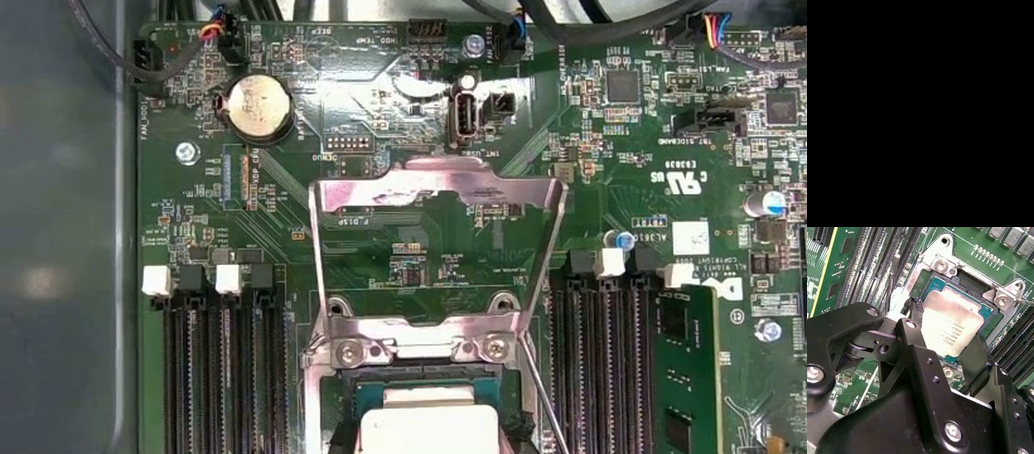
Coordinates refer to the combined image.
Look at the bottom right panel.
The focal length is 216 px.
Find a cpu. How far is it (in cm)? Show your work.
Position in the image: (951, 326)
Endpoints: (923, 308), (975, 334)
Span in pixels = √((975 - 923)² + (334 - 308)²) = 58 px
Actual span ≈ 4.2 cm
Depth = focal length × actual span / span in pixels = 216 × 4.2 / 58 = 15.6 cm
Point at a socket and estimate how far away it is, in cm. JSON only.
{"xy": [965, 282], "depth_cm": 14.3}
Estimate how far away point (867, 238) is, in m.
0.133
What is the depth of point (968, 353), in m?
0.153
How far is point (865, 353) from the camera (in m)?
0.110
